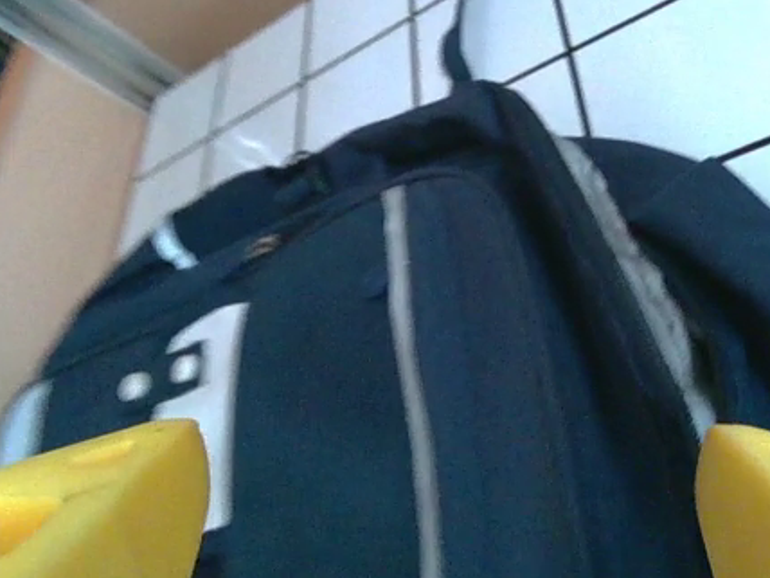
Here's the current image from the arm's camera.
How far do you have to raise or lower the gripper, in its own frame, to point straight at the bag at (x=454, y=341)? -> The up/down offset of the bag at (x=454, y=341) from the tool axis, in the gripper's frame, is 8.8 centimeters down.
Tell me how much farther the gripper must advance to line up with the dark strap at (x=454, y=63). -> Along the gripper's pointing direction, the dark strap at (x=454, y=63) lies ahead of the fingertips by 35.3 centimeters.
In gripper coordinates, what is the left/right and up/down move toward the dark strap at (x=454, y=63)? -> The alignment correction needed for the dark strap at (x=454, y=63) in the gripper's own frame is 0.4 centimeters right and 4.4 centimeters down.
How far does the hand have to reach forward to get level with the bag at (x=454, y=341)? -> In the gripper's forward direction, the gap from the tips to the bag at (x=454, y=341) measures 14.1 centimeters.
